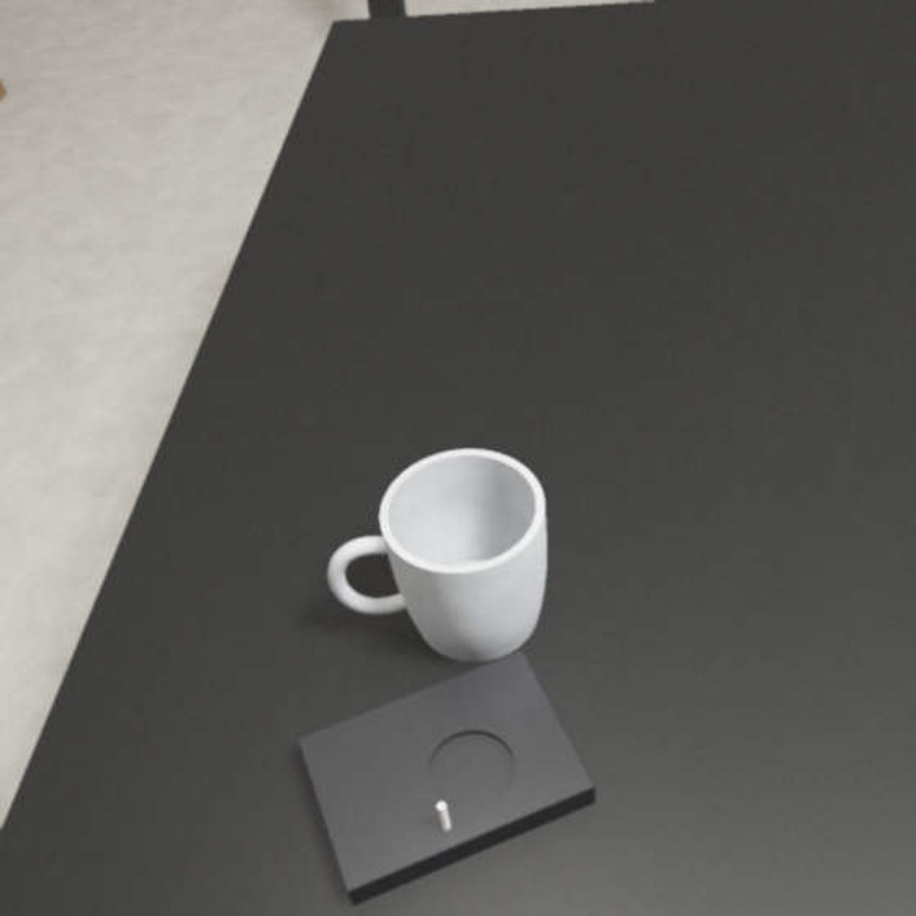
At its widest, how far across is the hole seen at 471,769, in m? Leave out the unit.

0.049

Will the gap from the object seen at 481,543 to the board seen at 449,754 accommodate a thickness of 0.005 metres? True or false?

True.

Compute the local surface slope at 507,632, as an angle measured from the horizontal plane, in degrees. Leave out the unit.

82

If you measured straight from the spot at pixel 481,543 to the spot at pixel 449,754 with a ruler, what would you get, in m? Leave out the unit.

0.150

